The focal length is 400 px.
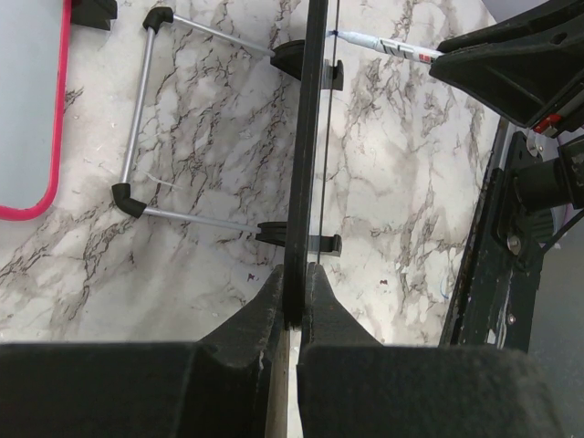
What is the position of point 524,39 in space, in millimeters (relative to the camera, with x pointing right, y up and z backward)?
(144, 111, -235)

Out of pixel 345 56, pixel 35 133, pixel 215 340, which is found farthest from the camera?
pixel 345 56

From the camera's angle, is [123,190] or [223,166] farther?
[223,166]

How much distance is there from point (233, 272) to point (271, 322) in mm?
205

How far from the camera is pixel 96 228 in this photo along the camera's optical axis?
25.1cm

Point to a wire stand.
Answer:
(138, 114)

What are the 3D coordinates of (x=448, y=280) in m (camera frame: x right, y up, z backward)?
(0.169, -0.067, -0.415)

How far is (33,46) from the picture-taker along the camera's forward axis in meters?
0.22

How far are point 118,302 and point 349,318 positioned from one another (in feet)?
0.65

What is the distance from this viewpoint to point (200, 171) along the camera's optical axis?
295 mm

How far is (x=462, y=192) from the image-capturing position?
18.17 inches

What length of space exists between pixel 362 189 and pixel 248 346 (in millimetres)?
316

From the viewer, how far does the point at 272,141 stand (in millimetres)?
334

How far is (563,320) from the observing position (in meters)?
0.52

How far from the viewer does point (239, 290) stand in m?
0.29

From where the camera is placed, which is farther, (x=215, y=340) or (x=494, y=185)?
(x=494, y=185)

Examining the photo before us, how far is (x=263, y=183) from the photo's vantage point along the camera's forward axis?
32.1 cm

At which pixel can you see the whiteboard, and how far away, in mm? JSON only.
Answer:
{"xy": [306, 164], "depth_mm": 103}

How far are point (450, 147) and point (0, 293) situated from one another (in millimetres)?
446
